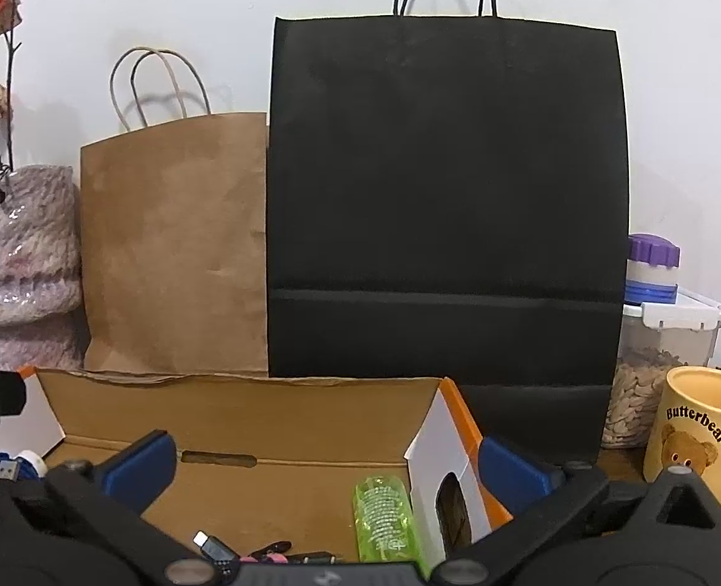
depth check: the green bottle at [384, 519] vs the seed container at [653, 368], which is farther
the seed container
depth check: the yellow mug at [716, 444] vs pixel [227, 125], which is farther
pixel [227, 125]
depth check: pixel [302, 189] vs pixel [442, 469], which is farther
pixel [302, 189]
